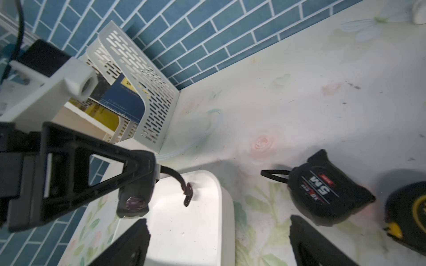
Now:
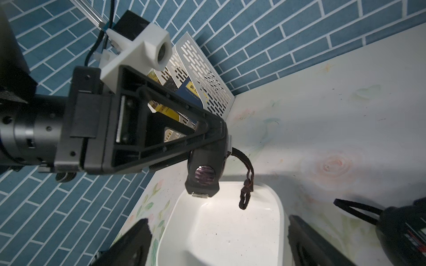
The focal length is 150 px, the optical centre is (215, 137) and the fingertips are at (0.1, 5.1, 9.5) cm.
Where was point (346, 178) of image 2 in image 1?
[270, 152]
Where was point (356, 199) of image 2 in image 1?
[276, 167]
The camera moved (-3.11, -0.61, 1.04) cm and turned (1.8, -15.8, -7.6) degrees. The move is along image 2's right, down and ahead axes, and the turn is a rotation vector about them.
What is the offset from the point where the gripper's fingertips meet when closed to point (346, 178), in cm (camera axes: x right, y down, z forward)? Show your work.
Match in image 1: (270, 152)
Lens distortion: small
Without the rotation = (270, 152) rotated by (-1.8, 15.8, 7.6) degrees = (321, 171)
Disparity in x = 321 - 346 = -25 px
Pixels from centre = 321 - 215 = 106 px
Depth = (focal length × move right - pixels from centre × move ahead) / disparity = (150 × (-3.11) - 106 × 1.04) / (-25) = (-466.5 - 110.24) / (-25) = -576.74 / (-25) = 23.1 cm
Right of the camera ≈ 20.3 cm
Down from the camera ≈ 5.7 cm
From the fingertips = (right, down, depth) - fingertips = (20.3, 5.7, 23.1) - (0.1, 5.1, 9.5) = (20.2, 0.6, 13.6) cm
Between the fingers? no
